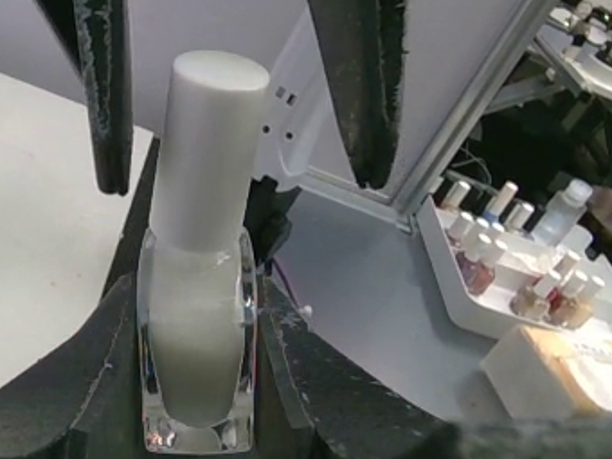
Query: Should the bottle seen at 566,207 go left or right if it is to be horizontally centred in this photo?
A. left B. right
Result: A. left
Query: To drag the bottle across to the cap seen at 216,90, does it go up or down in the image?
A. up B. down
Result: A. up
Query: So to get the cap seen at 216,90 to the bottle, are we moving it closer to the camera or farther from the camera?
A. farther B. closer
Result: A. farther
